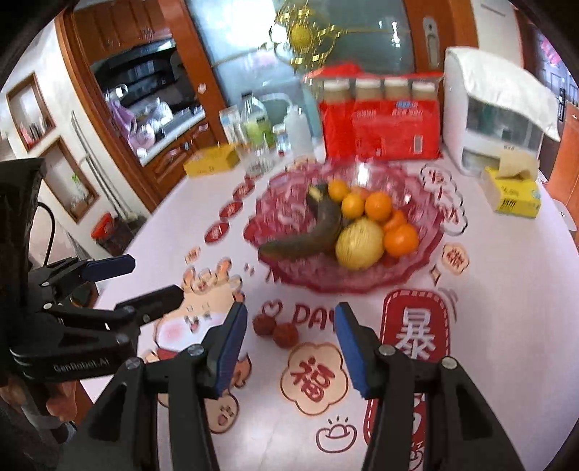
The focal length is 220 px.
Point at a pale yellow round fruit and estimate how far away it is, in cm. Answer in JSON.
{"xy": [358, 242], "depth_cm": 25.9}
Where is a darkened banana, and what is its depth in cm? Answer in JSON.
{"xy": [322, 234], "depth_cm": 26.7}
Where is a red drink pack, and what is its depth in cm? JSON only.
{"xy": [383, 119], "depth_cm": 37.5}
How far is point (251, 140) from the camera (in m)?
0.584
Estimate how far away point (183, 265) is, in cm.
40.1
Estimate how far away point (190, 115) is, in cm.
143.8
